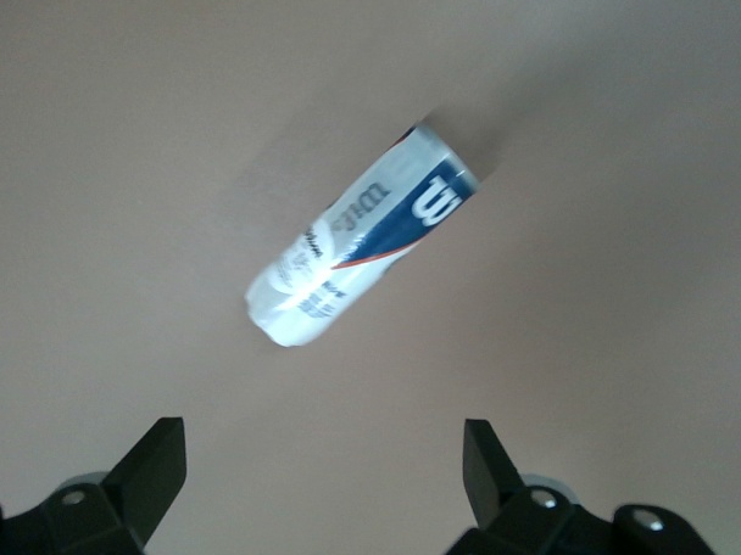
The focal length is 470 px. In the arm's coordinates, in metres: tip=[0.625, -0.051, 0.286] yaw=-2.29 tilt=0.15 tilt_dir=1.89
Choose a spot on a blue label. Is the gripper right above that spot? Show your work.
Blue label: pixel (441, 190)
Spot straight below the gripper: (363, 284)
Error right in the image ≈ 0.060 m
Error up in the image ≈ 0.075 m
Image right, in the arm's axes = (cos(yaw), sin(yaw)) = (cos(-2.29), sin(-2.29)) = (-0.659, -0.752)
Image up, in the arm's axes = (-sin(yaw), cos(yaw)) = (0.752, -0.659)
Move = error right * image right + error up * image up = 0.060 * (-0.659, -0.752) + 0.075 * (0.752, -0.659) = (0.017, -0.095) m
New position = tip + move = (0.625, -0.051) + (0.017, -0.095) = (0.642, -0.146) m
Distance to move = sqrt(0.017^2 + (-0.095)^2) = 0.097 m
Lined up (within 0.02 m)? 0.097 >= 0.02, so no
